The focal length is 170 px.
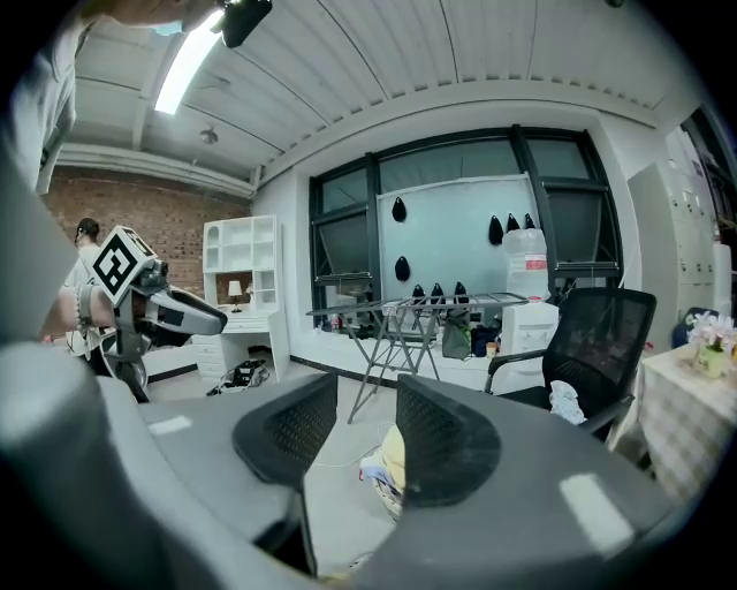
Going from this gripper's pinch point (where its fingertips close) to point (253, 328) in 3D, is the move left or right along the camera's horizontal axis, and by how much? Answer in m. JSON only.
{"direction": "left", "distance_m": 1.110}

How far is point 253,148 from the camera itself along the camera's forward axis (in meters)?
1.699

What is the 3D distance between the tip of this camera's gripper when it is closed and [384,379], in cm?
167.8

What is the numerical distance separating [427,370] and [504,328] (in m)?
0.704

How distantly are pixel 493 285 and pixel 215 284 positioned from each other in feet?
10.721

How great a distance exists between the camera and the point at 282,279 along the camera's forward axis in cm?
213.0

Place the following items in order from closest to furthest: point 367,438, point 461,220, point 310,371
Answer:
1. point 367,438
2. point 461,220
3. point 310,371

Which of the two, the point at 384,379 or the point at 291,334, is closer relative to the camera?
the point at 384,379

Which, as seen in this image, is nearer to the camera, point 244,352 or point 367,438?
point 367,438

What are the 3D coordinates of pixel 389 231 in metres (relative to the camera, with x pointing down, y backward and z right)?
(-0.642, -1.836, 0.273)

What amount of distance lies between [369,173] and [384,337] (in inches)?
73.40

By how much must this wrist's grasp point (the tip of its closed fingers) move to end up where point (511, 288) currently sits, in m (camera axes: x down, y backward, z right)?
(-0.062, -0.835, 0.965)

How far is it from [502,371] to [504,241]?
0.917 metres

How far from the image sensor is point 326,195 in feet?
7.574

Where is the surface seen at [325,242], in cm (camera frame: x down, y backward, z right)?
(-65.4, -232.9, -54.3)

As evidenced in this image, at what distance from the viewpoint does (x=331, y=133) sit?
5.318 feet

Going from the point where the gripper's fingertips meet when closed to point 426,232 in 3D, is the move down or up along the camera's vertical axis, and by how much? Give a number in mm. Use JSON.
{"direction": "up", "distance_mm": 635}

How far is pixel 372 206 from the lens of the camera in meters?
1.800

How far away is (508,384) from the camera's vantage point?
0.852 meters

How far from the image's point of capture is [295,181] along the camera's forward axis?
6.598ft

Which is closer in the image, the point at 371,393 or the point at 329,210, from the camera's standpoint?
the point at 371,393

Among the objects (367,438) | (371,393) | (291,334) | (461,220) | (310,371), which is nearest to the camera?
(367,438)

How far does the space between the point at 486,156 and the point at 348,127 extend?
5.014ft

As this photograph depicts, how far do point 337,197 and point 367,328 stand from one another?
1.781 m

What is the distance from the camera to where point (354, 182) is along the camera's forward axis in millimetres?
2080

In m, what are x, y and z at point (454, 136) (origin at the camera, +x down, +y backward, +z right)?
(-1.639, -1.384, 0.956)

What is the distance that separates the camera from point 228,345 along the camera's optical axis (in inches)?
63.89
